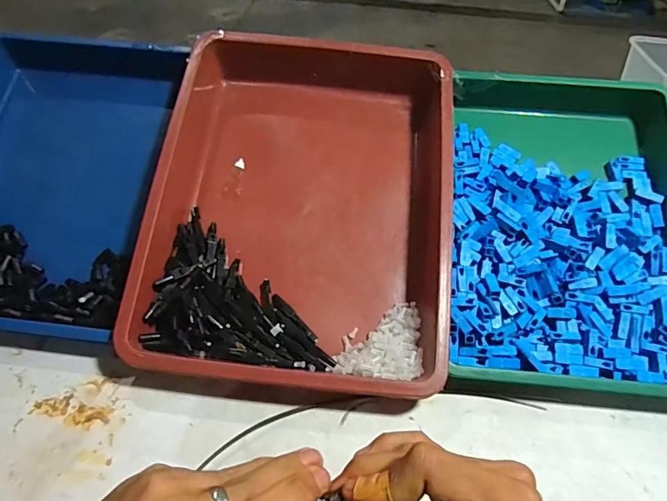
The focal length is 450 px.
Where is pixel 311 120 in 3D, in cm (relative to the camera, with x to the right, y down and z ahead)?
(-2.5, -14.1, 50.6)

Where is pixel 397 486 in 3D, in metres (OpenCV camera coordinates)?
(0.029, 0.107, 0.198)

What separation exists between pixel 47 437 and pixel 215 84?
1.242 feet

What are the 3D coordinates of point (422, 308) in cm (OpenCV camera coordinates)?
(8.1, 5.4, 41.2)

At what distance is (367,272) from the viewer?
434 millimetres

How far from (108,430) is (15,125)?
0.382 metres

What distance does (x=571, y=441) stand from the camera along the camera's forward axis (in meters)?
0.359

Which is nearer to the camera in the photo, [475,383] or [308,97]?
[475,383]

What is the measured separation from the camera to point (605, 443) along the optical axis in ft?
1.181

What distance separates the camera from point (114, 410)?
350 millimetres

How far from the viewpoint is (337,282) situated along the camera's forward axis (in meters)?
0.430

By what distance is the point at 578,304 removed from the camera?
40.9 cm

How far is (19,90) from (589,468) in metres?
0.678

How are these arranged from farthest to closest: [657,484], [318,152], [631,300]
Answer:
[318,152] > [631,300] > [657,484]

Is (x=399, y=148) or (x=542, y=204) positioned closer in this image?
(x=542, y=204)

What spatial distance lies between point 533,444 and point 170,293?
0.324 m

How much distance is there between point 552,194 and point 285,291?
27.4 centimetres

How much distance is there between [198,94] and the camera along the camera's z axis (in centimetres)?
49.6

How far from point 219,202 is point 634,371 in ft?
1.322

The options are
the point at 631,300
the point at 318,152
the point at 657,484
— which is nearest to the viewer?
the point at 657,484

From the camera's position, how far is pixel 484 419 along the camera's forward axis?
369 mm

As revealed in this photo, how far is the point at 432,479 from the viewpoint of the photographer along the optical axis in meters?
0.193

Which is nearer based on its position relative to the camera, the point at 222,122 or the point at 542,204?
the point at 542,204
